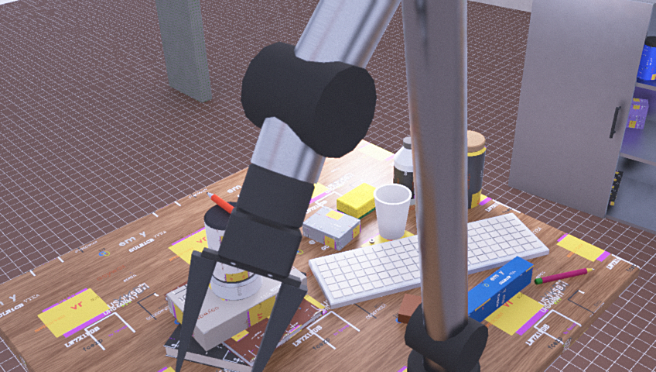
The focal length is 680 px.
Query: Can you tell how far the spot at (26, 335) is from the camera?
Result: 1.15 metres
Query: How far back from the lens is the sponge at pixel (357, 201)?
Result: 1.40 metres
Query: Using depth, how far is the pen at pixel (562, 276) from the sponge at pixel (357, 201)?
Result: 0.42 metres
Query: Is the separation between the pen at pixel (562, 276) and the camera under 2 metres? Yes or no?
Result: yes
